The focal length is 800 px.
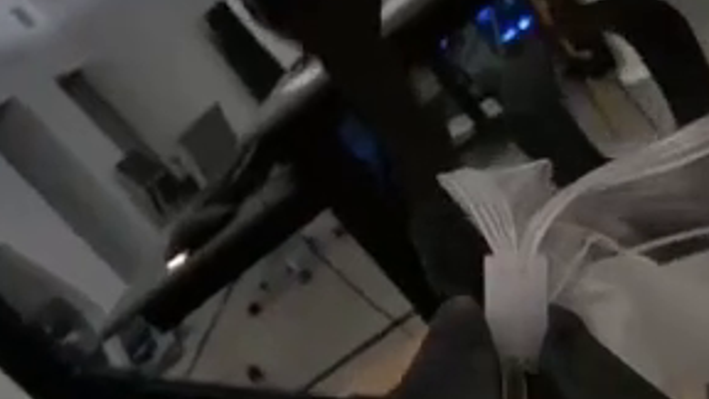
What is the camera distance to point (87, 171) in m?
5.224

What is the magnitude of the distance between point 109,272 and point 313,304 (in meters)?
1.998

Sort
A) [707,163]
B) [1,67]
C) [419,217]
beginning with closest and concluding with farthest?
[707,163] → [419,217] → [1,67]

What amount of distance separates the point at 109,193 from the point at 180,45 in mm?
1045

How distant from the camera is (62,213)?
521.0cm

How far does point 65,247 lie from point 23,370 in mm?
4613

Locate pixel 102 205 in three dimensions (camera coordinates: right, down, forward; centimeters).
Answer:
(-158.4, 4.1, 521.9)

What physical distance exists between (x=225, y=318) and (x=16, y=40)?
2.422 m

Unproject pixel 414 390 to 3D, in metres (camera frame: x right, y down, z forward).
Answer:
(0.006, 0.019, 0.078)

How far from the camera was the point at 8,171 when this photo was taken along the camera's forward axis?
514.2 cm

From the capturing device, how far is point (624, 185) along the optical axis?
0.116 m

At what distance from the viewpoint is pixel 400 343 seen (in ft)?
9.347

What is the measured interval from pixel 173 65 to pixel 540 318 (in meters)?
5.375

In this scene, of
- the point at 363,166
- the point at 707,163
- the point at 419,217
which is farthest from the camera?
the point at 363,166

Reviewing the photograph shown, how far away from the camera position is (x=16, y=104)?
5.201 metres

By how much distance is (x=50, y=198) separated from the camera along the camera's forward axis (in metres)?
5.209

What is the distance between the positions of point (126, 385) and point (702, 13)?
3.079 metres

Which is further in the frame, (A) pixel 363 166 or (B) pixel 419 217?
(A) pixel 363 166

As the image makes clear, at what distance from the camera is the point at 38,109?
522.5 centimetres

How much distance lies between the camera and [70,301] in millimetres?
2952

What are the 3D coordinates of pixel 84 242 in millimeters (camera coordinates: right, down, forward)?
(-1690, 274, 5213)

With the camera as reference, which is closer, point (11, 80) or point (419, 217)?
point (419, 217)
